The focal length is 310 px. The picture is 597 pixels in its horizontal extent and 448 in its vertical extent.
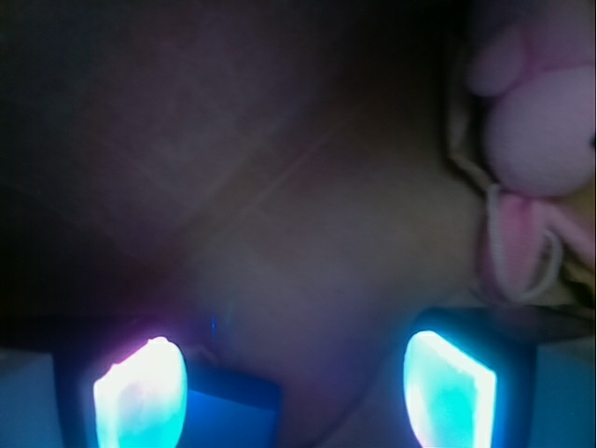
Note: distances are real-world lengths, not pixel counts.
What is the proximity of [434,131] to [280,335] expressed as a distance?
3.07 inches

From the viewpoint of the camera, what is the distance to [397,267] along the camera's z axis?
0.093 m

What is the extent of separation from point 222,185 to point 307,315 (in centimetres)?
4.6

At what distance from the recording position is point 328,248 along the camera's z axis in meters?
0.093

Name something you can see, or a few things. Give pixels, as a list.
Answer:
- blue block [229,411]
- pink bunny [536,131]

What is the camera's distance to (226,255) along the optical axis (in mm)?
93

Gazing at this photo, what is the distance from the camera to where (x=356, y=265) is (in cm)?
9.3

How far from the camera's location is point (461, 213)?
9.2cm

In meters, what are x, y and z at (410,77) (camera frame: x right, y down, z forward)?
(0.039, -0.046, 0.092)

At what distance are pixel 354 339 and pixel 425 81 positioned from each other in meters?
0.082

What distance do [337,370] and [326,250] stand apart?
35 millimetres

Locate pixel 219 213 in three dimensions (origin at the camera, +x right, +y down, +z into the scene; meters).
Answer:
(-0.019, -0.004, 0.092)

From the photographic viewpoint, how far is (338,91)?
0.092m

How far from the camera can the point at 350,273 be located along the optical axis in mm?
92

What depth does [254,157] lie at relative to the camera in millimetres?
92
